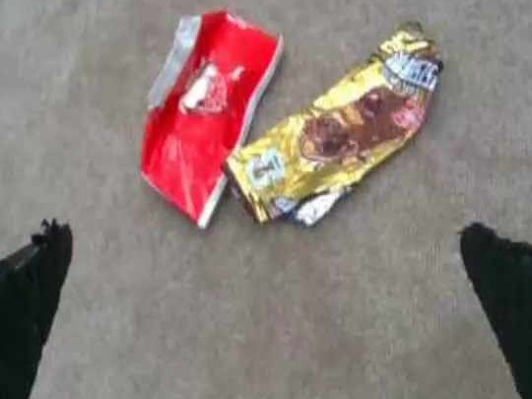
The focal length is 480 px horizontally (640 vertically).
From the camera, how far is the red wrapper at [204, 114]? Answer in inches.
16.1 in.

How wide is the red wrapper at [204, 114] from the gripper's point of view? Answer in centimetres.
8.4 cm.

